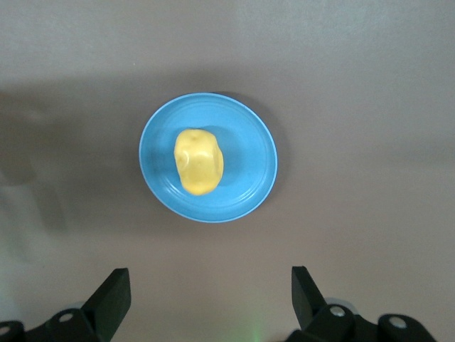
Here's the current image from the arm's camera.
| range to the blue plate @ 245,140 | 39 centimeters |
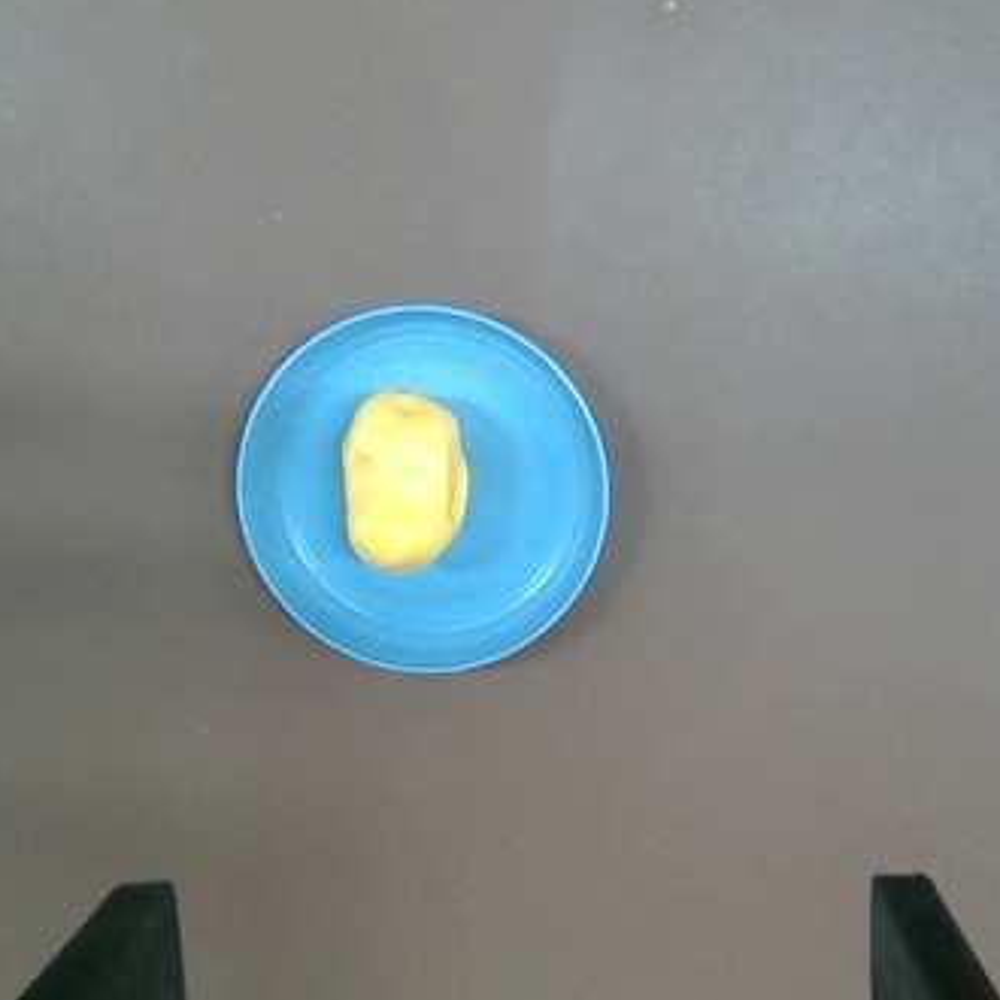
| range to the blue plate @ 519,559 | 65 centimeters |
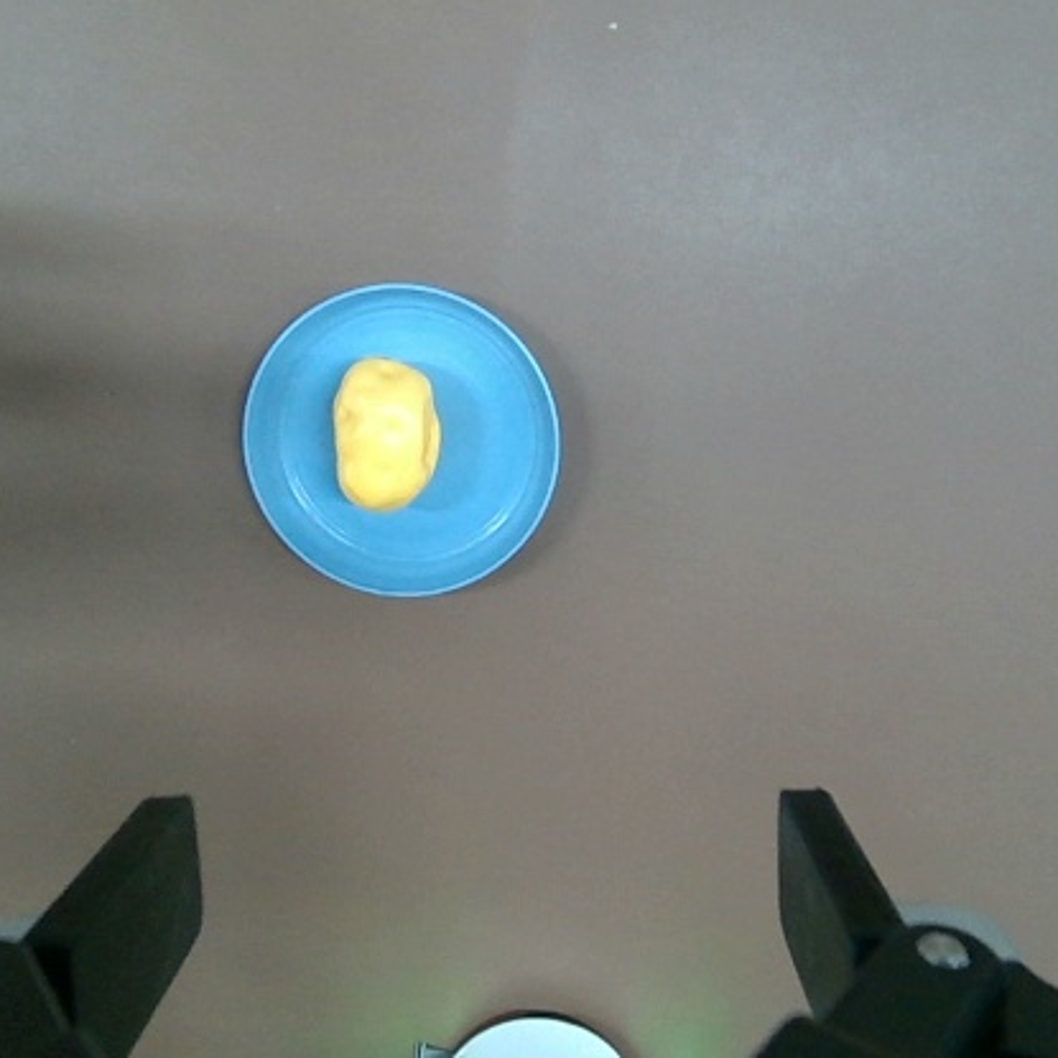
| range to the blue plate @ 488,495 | 64 centimeters |
